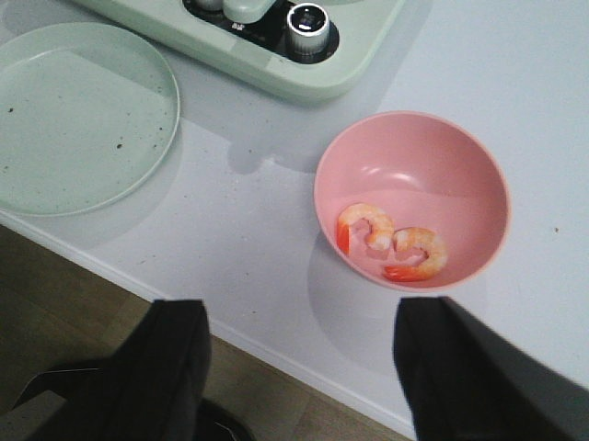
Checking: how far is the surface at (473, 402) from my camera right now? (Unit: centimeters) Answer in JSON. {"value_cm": 7.8}
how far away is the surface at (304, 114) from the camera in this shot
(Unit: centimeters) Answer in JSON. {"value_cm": 40.2}
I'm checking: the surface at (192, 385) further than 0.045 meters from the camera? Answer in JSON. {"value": true}
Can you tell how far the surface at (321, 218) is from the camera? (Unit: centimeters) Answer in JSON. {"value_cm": 30.5}
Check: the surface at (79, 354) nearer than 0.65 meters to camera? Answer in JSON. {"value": false}
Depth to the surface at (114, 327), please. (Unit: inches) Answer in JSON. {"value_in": 42.9}
